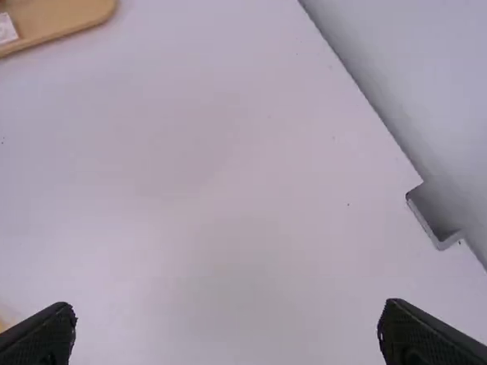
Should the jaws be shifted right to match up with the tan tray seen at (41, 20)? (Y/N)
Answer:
N
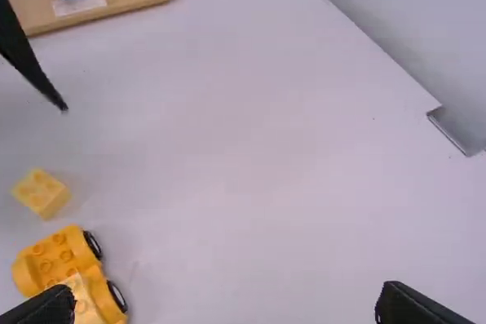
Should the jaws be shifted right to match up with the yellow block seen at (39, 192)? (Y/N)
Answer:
N
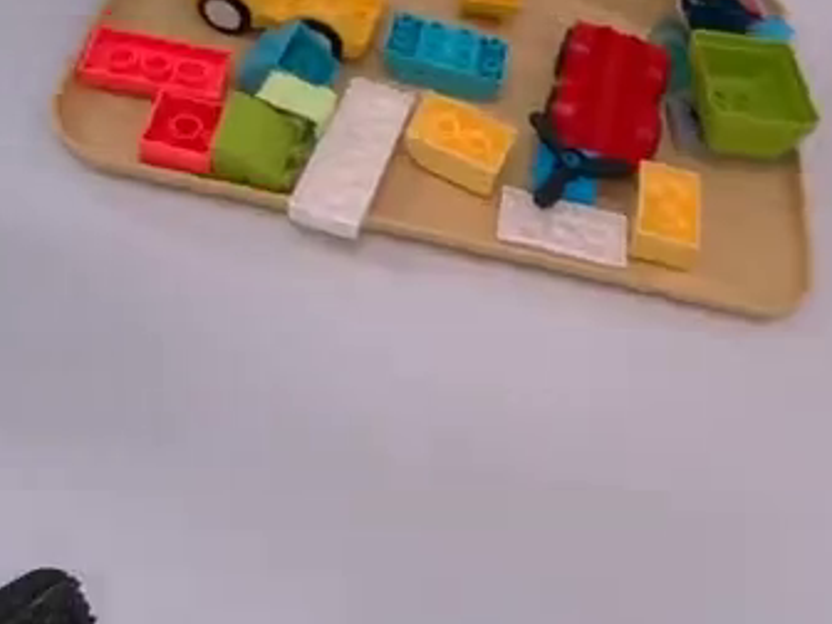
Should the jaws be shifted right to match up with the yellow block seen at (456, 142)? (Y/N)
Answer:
N
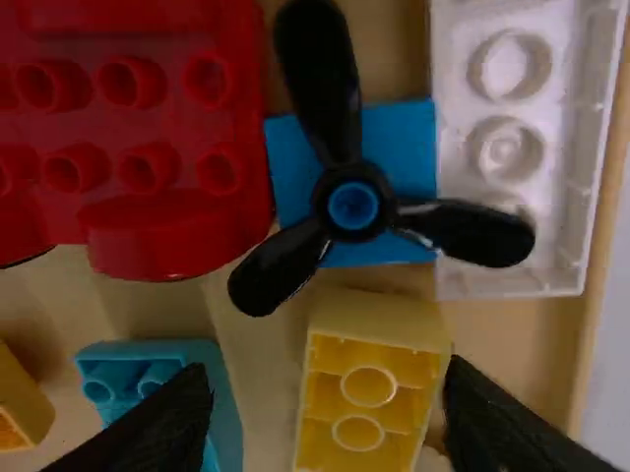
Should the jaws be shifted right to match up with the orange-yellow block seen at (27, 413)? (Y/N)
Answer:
N
